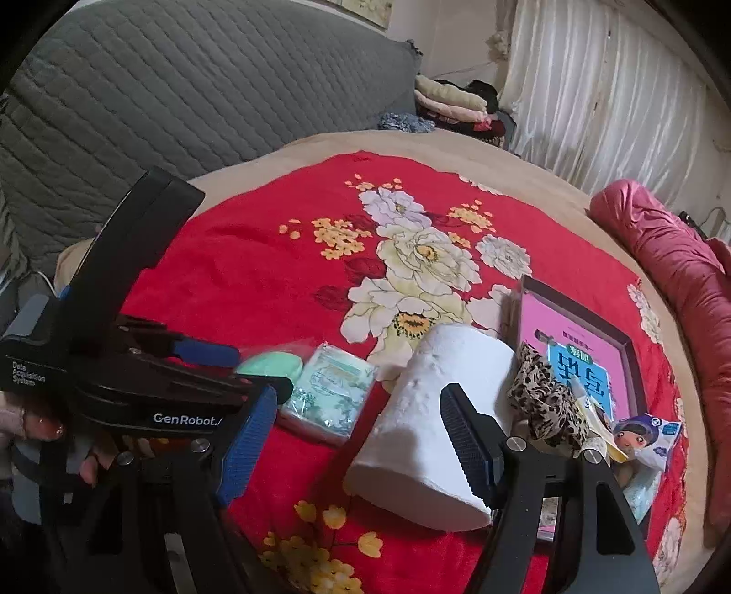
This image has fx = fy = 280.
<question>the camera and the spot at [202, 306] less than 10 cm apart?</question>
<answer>No.</answer>
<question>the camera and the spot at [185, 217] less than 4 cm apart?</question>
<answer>No.</answer>
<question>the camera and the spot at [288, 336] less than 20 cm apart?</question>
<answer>No.</answer>
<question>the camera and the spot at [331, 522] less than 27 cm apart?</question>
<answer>Yes.</answer>
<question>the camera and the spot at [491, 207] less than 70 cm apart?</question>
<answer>Yes.</answer>
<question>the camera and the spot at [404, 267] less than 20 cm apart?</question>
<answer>No.</answer>
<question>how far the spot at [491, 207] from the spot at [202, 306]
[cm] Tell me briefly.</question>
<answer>Looks like 57.1 cm.</answer>
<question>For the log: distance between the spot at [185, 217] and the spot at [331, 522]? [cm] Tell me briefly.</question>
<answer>19.2 cm or so.</answer>
